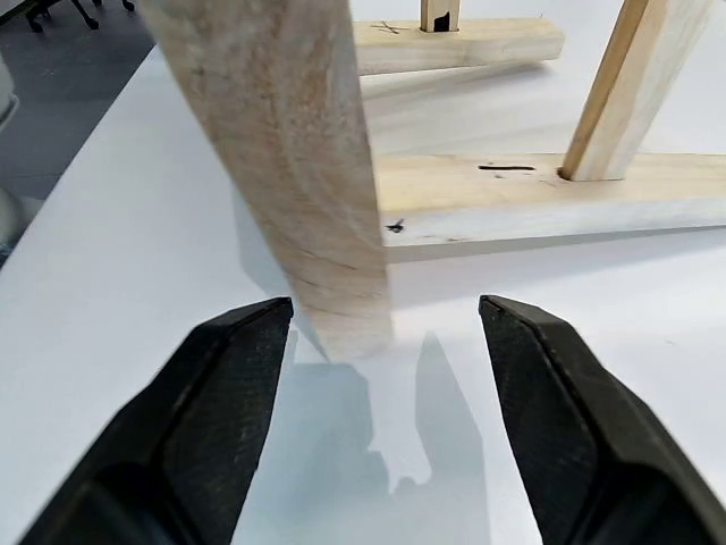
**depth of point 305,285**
About 9.3 cm.

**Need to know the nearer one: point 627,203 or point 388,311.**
Point 388,311.

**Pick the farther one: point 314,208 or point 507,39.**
Point 507,39.

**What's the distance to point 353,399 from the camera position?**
About 12.1 cm.

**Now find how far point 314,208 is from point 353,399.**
About 7.3 cm.

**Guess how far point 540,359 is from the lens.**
About 6.6 cm.

